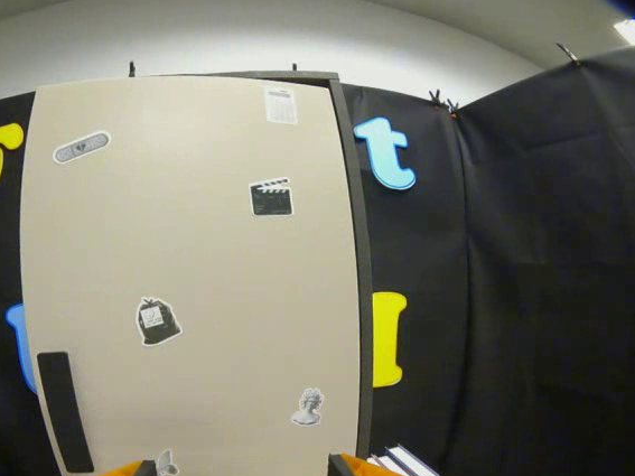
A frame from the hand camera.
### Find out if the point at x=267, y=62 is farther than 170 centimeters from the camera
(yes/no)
No

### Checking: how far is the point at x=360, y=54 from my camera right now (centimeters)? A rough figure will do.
The camera is 114 centimeters from the point at x=360, y=54.

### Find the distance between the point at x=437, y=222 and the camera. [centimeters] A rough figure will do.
That's 105 centimeters.

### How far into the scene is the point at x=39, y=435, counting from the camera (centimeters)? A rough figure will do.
About 56 centimeters.

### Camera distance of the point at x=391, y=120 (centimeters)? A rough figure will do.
I'd estimate 108 centimeters.

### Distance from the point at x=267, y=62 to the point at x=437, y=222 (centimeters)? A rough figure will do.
Best guess: 74 centimeters.

